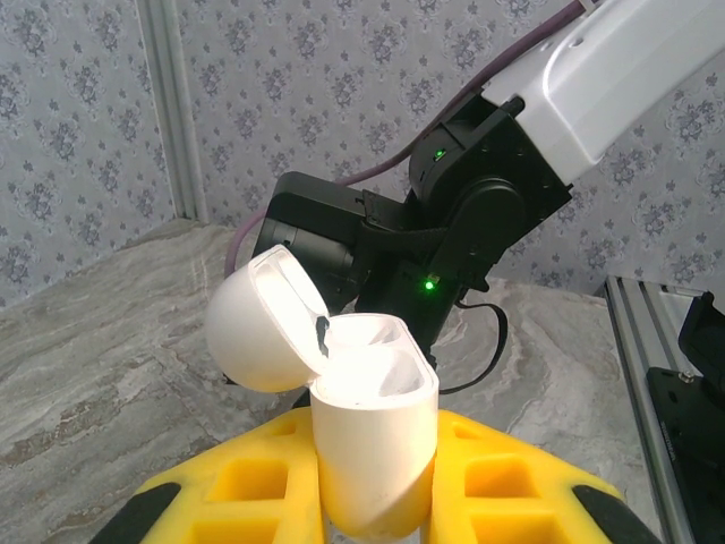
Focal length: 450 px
the lid at <267, 316> width across ... 2 cm
depth to the lid at <267, 316> ... 7 cm
